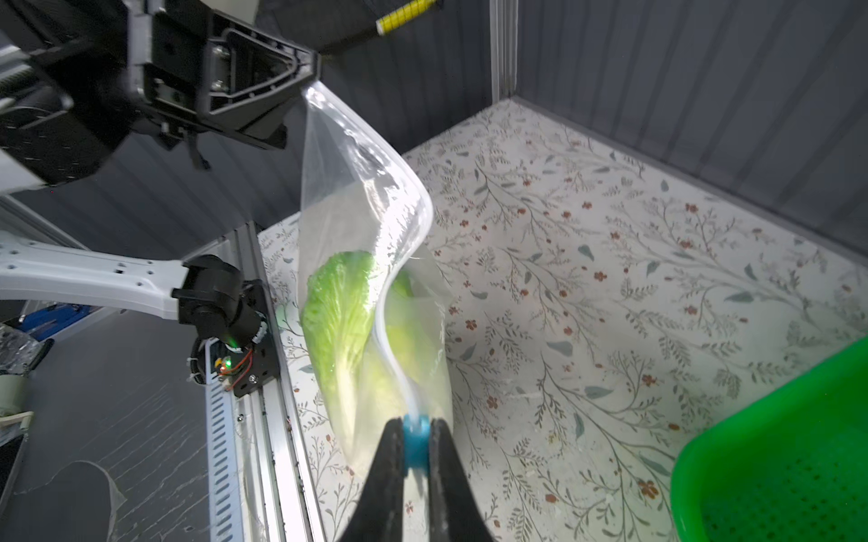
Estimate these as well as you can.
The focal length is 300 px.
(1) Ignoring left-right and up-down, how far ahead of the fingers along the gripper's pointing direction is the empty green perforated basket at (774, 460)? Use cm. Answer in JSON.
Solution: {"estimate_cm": 11.3}
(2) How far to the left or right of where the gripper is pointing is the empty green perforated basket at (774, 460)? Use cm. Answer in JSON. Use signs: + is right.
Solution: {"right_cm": 33.9}
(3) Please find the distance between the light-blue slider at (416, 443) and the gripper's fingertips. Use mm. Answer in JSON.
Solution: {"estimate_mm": 9}
